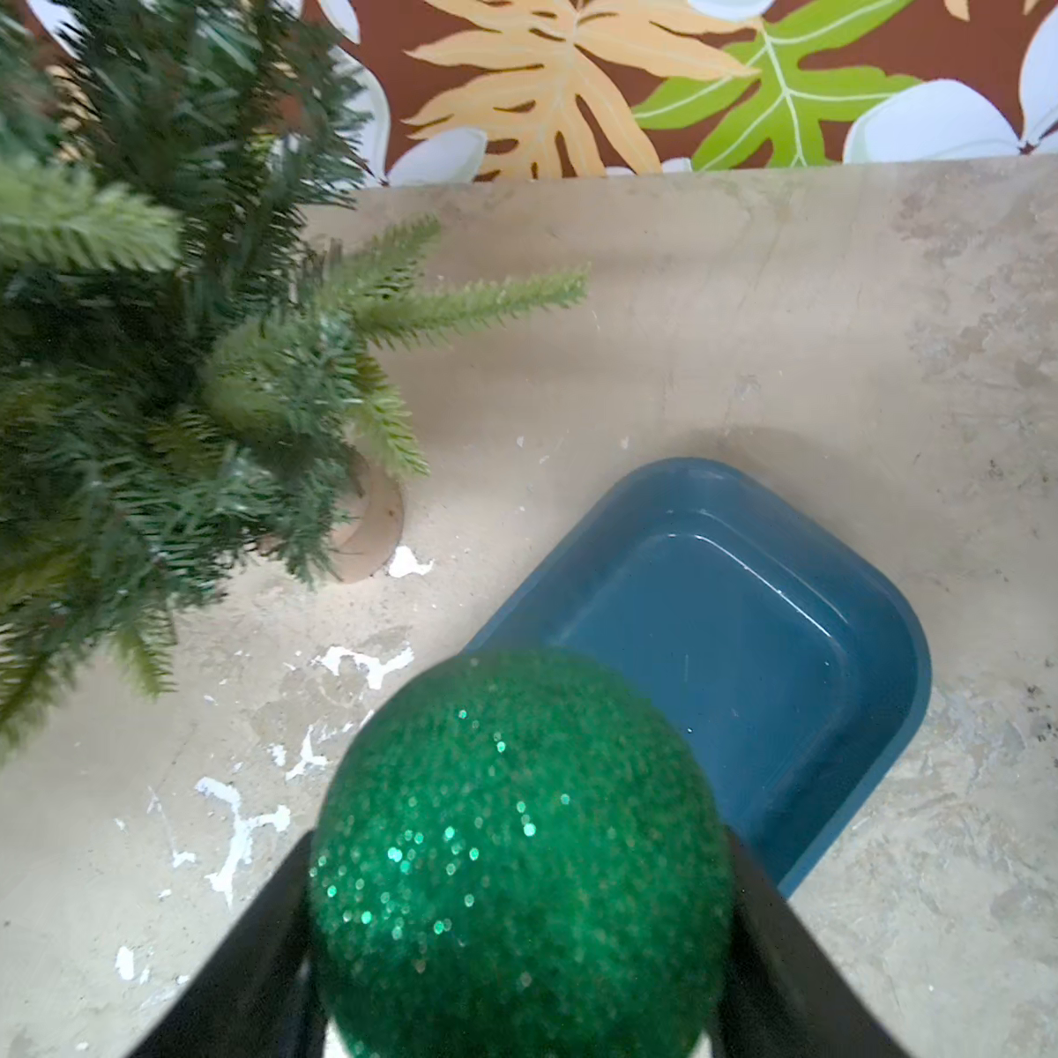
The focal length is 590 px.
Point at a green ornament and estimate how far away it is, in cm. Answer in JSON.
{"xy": [525, 879], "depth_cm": 6.2}
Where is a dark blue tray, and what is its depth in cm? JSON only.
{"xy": [696, 582], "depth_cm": 34.6}
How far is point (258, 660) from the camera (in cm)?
40.0
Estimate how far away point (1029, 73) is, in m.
0.37
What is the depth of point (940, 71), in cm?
38.4
